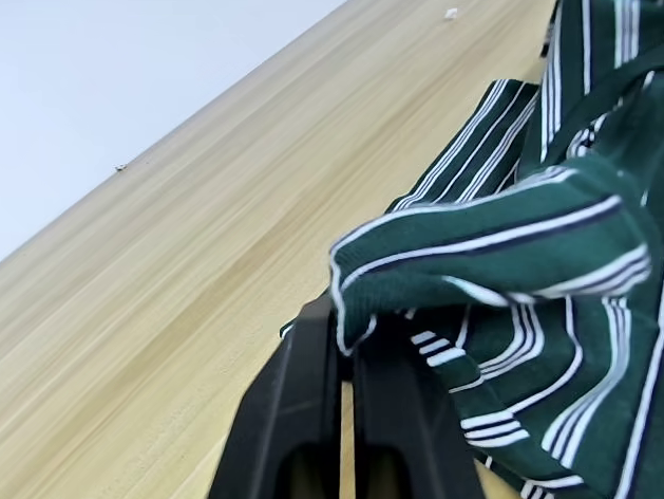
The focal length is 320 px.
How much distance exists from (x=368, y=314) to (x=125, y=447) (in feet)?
0.762

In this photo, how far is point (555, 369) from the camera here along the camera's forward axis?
124 mm

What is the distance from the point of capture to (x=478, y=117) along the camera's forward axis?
11.73 inches

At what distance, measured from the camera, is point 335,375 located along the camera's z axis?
0.060 m

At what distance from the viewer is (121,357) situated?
0.870ft

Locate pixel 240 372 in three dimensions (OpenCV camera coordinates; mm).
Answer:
(-62, 84, 212)

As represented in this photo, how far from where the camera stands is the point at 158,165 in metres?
0.574

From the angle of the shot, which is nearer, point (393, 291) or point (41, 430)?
point (393, 291)

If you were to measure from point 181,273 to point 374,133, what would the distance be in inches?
9.82

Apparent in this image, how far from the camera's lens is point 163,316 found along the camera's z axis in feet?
0.926

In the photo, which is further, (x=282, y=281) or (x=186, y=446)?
(x=282, y=281)

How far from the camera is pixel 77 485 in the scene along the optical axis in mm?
197

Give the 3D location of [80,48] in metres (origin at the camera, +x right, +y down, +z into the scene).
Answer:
(-0.405, -0.323, 0.536)

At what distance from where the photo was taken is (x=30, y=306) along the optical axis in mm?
400

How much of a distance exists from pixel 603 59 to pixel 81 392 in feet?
1.384

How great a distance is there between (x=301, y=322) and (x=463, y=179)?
0.214 metres

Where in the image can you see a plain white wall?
(120,58)
